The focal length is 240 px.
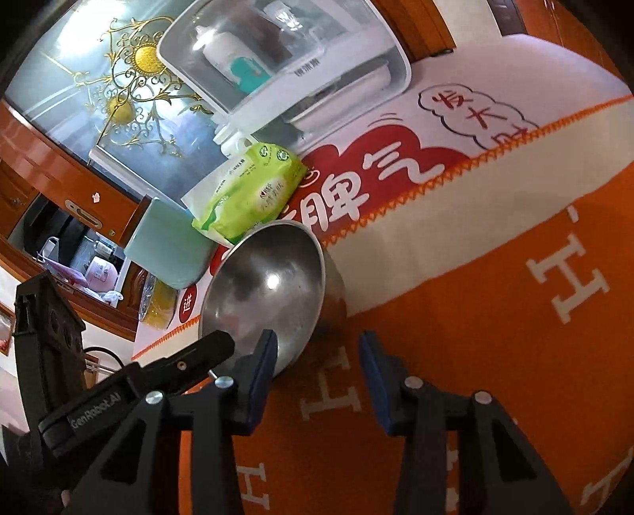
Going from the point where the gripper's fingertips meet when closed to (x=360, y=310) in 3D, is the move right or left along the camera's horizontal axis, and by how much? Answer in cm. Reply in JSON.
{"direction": "right", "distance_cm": 2.7}

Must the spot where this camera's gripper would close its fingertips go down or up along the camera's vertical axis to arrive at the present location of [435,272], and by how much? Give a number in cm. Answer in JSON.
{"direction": "up", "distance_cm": 3.7}

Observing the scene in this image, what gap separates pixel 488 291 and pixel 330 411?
12.1cm

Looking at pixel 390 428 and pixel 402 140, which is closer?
pixel 390 428

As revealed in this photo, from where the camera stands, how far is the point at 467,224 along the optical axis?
137 mm

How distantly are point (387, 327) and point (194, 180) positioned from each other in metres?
0.529

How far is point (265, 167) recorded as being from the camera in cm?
25.1

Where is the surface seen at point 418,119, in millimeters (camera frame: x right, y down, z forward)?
(111, -169, 212)

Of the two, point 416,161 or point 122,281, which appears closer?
point 416,161

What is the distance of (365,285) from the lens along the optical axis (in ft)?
0.543

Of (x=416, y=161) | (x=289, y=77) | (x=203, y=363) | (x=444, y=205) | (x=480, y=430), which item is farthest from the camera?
(x=289, y=77)

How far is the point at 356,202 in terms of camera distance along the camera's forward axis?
21.0cm

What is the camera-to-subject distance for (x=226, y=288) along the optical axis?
178 mm

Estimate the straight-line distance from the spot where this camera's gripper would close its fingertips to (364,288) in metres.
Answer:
0.054

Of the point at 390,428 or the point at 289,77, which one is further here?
the point at 289,77

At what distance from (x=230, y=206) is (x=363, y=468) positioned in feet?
0.834

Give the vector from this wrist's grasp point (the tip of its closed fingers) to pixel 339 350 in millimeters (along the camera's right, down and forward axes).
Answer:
(13, 15, 25)

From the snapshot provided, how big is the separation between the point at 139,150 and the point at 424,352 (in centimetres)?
62.9

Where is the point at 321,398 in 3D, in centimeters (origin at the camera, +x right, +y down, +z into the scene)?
(0.2, 8.3, 14.5)

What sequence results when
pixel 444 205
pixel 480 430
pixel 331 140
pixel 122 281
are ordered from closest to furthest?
pixel 480 430 < pixel 444 205 < pixel 331 140 < pixel 122 281

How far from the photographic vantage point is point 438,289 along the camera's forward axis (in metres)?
0.133

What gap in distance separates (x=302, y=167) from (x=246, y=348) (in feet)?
0.706

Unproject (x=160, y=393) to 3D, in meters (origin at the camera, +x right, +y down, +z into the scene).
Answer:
(-0.055, 0.042, 0.064)

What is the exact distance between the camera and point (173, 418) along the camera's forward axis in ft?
0.198

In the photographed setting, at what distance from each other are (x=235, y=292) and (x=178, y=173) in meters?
0.453

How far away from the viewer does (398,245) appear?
16.3 centimetres

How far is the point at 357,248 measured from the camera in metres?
0.184
